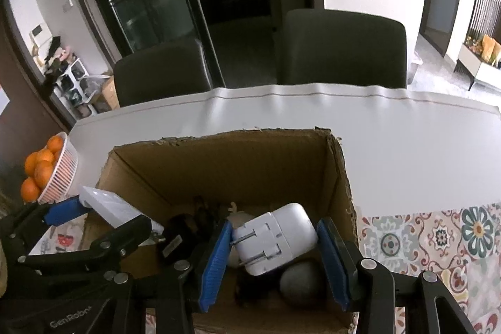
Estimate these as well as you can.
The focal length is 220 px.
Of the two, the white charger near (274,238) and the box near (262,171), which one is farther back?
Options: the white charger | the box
the box

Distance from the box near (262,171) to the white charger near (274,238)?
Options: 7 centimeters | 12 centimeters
12 centimeters

